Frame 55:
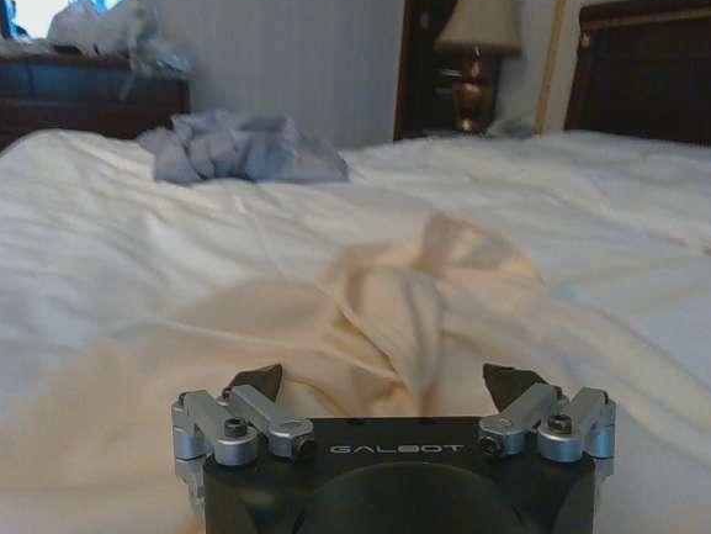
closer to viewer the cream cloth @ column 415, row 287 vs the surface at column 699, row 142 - The cream cloth @ column 415, row 287.
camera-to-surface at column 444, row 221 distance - 1.4 ft.
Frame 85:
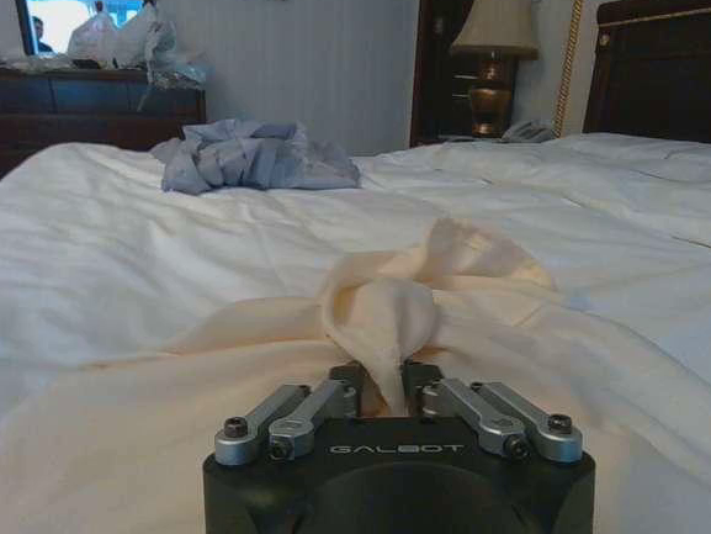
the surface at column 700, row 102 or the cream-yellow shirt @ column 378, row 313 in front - The cream-yellow shirt @ column 378, row 313.
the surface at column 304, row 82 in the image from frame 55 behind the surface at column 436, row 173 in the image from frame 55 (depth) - 7.3 ft.
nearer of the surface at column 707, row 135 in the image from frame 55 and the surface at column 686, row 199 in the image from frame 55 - The surface at column 686, row 199 in the image from frame 55.
